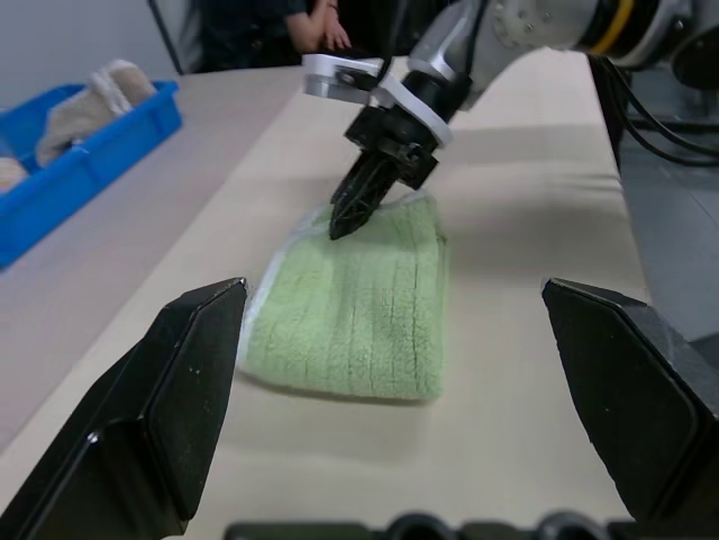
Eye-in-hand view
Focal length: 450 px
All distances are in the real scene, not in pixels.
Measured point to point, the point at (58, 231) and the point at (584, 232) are 514 mm apart.
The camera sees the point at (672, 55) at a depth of 279 mm.
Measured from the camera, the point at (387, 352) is 248 mm away.
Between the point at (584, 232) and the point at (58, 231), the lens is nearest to the point at (584, 232).
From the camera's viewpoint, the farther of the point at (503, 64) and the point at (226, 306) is the point at (503, 64).
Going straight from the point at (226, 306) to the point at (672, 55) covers 329 mm.
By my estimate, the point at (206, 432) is 76 mm from the camera.
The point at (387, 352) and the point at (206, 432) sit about 178 mm from each other.
